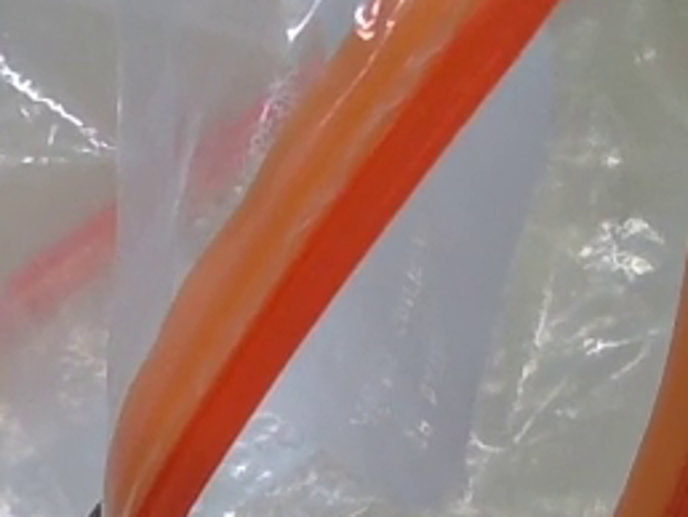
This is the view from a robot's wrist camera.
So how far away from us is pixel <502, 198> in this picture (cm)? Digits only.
31.6
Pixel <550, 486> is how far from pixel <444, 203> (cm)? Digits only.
8.8
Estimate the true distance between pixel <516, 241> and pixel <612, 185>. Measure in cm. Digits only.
3.3
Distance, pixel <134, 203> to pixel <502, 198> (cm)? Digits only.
10.8
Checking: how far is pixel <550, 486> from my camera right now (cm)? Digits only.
30.9
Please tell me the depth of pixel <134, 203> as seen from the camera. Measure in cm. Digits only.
29.8
